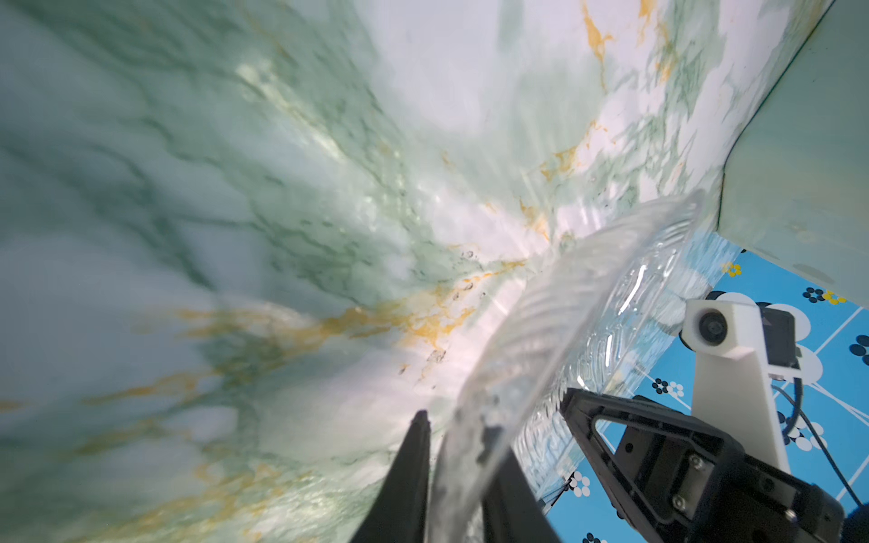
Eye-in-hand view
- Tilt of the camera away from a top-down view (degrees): 49°
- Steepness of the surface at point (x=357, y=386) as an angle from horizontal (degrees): 0°
